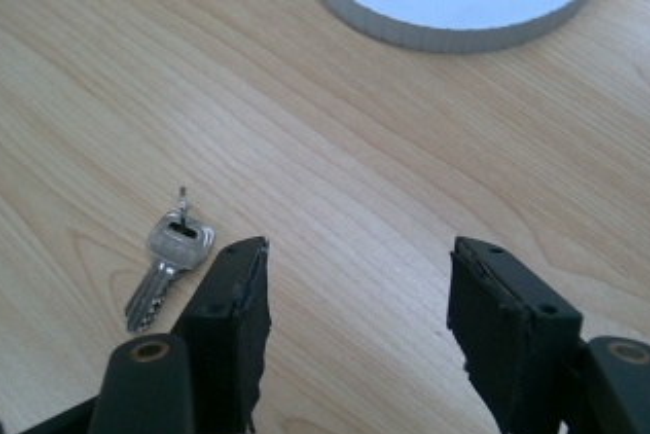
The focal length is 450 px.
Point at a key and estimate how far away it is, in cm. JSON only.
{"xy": [182, 237], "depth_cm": 19.1}
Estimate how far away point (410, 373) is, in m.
0.179
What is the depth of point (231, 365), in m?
0.072
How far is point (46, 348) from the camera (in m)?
0.190
